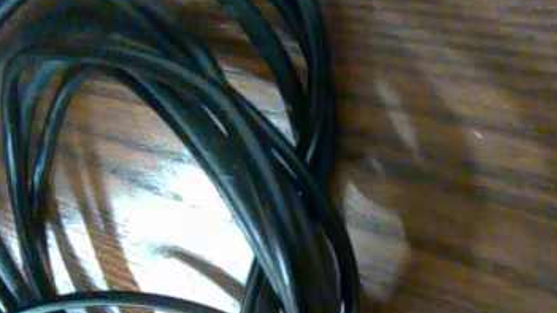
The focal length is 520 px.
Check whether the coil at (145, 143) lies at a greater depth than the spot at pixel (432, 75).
Yes.

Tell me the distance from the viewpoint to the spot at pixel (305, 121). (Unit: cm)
Roughly 8.7 centimetres.

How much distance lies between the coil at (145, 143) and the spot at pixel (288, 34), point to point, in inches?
Roughly 1.7 inches.

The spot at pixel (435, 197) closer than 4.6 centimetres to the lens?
No.

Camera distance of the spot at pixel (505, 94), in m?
Roughly 0.072 metres.

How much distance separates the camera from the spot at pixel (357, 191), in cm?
Roughly 8.9 centimetres.

